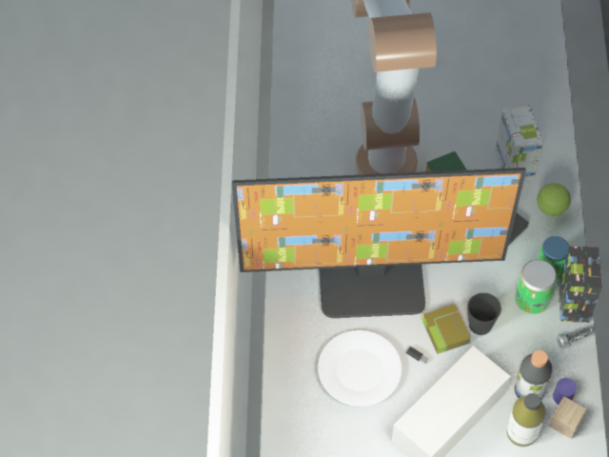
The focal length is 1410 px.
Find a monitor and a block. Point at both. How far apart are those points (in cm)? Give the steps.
Monitor: at (375, 230), depth ~ 281.9 cm
Block: at (567, 417), depth ~ 279.2 cm
Offset across the image ~ 52.8 cm
Depth offset = 281.9 - 279.2 = 2.7 cm
Total distance = sqrt(offset across the image**2 + depth offset**2) = sqrt(52.8**2 + 2.7**2) = 52.9 cm
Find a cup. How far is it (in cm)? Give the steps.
Location: (482, 312)
Edge pixels: (484, 292), (484, 334)
Size in pixels = 334 - 292 = 42 px
Real size ~ 8.7 cm
Distance from the camera = focal length * real size / size in pixels = 1410 * 8.7 / 42 = 292.1 cm
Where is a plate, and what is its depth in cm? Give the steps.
Location: (360, 367)
Edge pixels: (331, 340), (388, 396)
Size in pixels = sqrt((388 - 331)**2 + (396 - 340)**2) = 80 px
Real size ~ 16.9 cm
Distance from the camera = focal length * real size / size in pixels = 1410 * 16.9 / 80 = 297.9 cm
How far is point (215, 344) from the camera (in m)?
2.68
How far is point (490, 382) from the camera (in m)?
2.79
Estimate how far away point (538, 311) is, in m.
2.96
